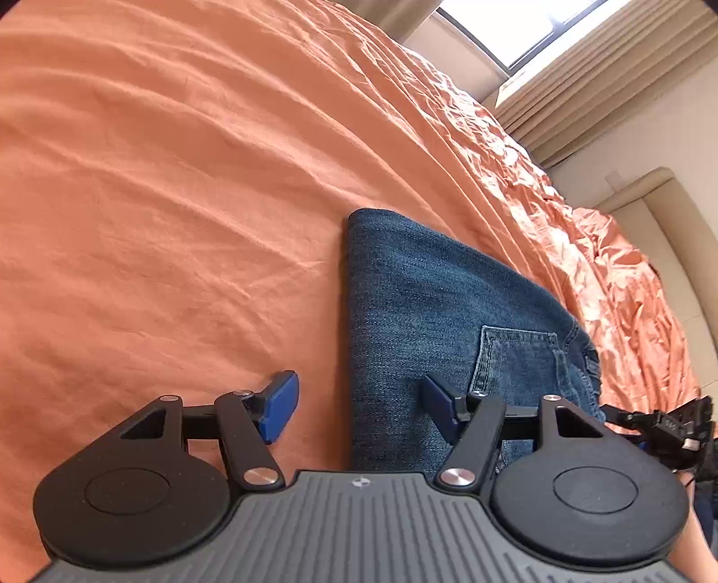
Looking through the camera, the spot at column 610, row 258 is about 0.899 metres away.
Looking through the camera, the spot at column 247, row 316 is about 0.143 metres away.
Looking through the camera, the spot at column 118, row 337 is about 0.102 metres away.
Looking through the camera, the spot at column 80, row 324 is about 0.093 metres away.
Looking through the camera, the spot at column 142, row 387 is about 0.101 metres away.
Looking through the camera, the spot at column 120, row 432 is about 0.066 metres away.
Going straight from the spot at column 80, row 324 to the spot at column 118, row 337 covers 0.017 metres.
Seen from the camera, the spot at column 134, row 104 lies at a depth of 0.137 metres.
